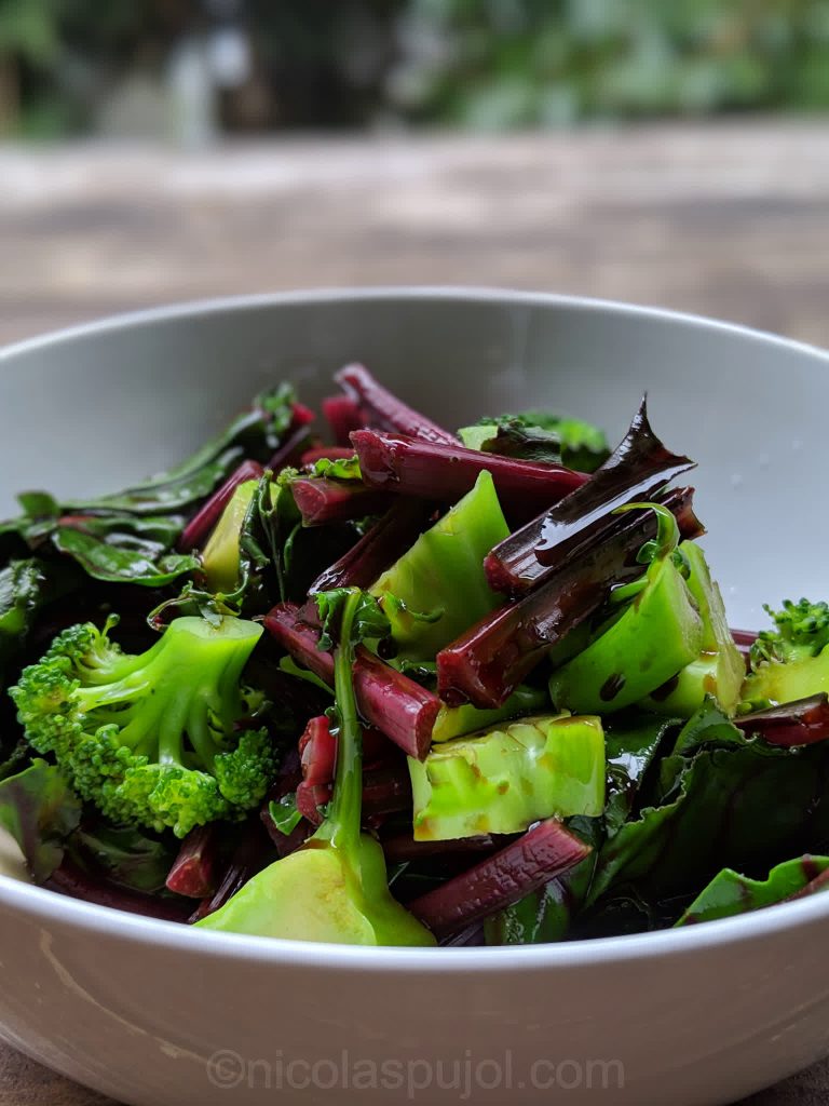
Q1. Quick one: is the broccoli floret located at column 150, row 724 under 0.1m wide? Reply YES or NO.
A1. YES.

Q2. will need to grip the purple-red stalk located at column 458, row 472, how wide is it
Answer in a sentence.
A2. The true width of the purple-red stalk located at column 458, row 472 is 0.010m.

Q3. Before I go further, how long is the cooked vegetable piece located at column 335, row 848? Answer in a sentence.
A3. Along its longest axis, the cooked vegetable piece located at column 335, row 848 measures 0.057m.

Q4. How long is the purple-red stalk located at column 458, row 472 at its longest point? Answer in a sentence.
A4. Lengthwise, the purple-red stalk located at column 458, row 472 comes in at around 0.041m.

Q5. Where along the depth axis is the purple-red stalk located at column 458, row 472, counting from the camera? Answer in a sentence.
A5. Seen from the camera, the purple-red stalk located at column 458, row 472 lies at a depth of 0.336m.

